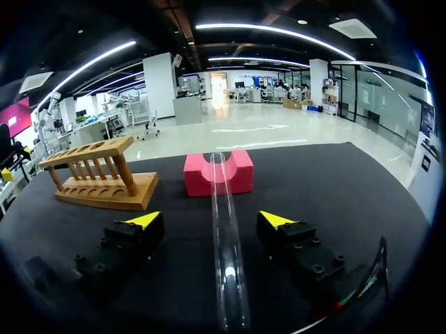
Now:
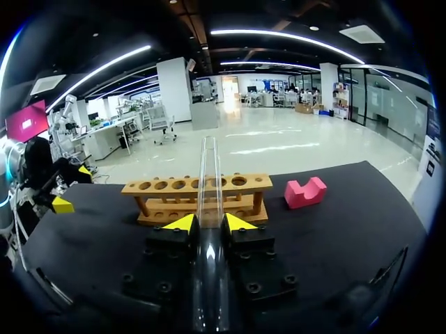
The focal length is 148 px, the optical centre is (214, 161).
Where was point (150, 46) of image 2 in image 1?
[135, 41]
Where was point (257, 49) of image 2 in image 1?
[245, 44]
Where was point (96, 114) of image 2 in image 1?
[84, 111]
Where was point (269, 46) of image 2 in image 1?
[257, 41]
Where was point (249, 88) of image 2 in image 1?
[236, 83]
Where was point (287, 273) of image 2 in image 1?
on the gripper
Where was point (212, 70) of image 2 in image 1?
[200, 66]
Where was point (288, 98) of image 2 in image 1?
[276, 94]
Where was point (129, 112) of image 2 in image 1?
[115, 108]
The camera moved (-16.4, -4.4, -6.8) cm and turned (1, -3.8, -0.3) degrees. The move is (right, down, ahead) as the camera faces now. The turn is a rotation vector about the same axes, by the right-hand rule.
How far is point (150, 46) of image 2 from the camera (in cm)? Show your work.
Same point in image 1: (135, 41)
Lens distortion: too large to triangulate
Estimated depth ≈ 254.5 cm
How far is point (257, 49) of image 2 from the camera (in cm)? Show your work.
Same point in image 1: (245, 44)
Lens distortion: too large to triangulate
Estimated depth ≈ 373.7 cm
